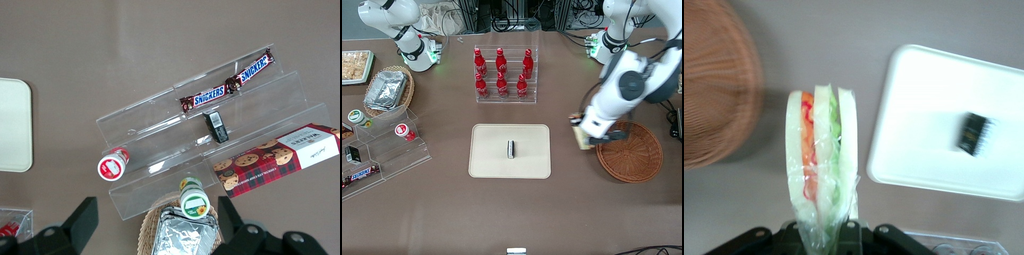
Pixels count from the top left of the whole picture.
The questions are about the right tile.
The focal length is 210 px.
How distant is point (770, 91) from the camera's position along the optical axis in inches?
14.13

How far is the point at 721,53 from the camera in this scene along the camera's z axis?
328mm

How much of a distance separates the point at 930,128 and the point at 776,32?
0.322 meters

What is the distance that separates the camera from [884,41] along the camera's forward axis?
0.354m

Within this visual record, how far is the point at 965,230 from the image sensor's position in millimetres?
472

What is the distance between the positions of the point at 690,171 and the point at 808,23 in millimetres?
348

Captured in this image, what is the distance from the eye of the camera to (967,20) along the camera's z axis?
0.354m

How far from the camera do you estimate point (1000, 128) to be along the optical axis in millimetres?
409

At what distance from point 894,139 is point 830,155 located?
0.297 meters

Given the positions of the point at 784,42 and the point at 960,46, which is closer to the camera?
the point at 784,42

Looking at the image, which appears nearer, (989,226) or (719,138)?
(719,138)

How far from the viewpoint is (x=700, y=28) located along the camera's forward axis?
0.318 m

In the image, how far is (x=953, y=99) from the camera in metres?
0.386

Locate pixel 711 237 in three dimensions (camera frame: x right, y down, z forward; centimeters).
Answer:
(-29.9, 22.3, 42.7)

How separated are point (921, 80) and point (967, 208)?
307 mm

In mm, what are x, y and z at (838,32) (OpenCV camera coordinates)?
(-28, -165, 344)

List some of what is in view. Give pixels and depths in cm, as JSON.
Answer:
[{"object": "sandwich", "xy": [821, 165], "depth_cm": 11.3}]

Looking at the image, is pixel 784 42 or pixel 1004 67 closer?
pixel 784 42
